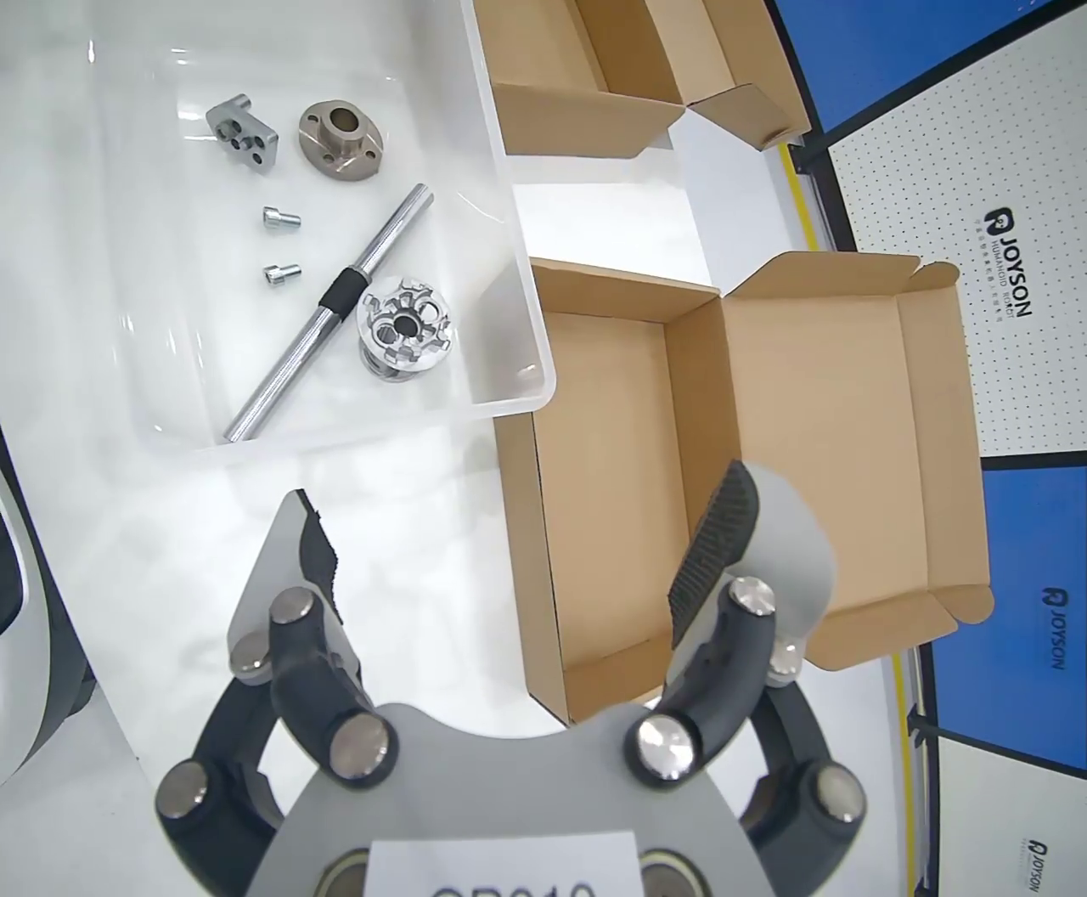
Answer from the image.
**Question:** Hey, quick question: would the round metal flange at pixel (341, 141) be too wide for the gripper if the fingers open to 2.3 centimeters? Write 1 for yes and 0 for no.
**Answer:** 1

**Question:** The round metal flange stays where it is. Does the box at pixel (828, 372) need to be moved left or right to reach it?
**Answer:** Left.

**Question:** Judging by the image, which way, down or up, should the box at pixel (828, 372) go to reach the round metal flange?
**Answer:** Up.

